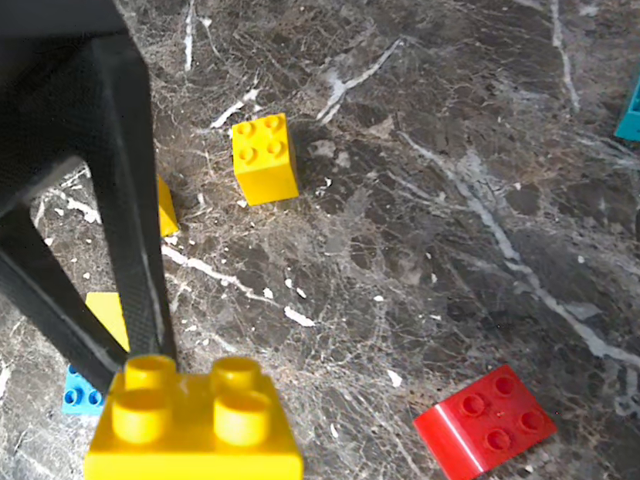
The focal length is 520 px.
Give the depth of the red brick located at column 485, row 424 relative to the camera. 256 mm
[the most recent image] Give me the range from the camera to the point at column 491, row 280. 301 mm
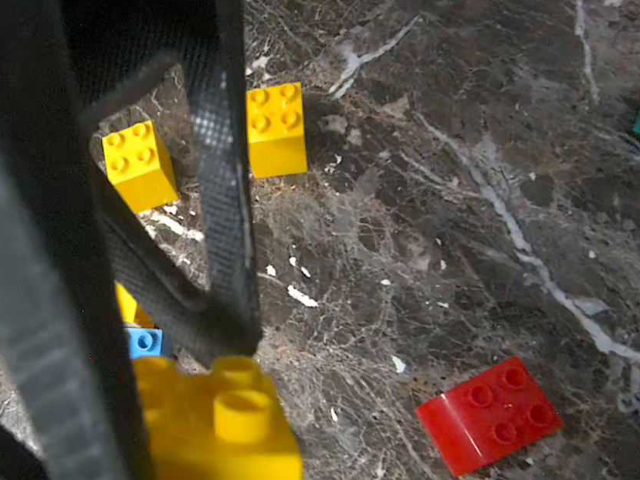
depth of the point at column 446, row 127 327 mm
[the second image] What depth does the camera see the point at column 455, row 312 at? 290 mm
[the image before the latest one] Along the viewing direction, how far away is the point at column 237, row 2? 397 mm
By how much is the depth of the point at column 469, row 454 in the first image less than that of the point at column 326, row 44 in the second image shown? 98 mm
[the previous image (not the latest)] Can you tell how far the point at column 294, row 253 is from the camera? 317 mm
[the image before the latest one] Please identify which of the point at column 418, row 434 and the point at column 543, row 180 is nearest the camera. the point at column 418, row 434
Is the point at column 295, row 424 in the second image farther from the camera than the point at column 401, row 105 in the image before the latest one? no
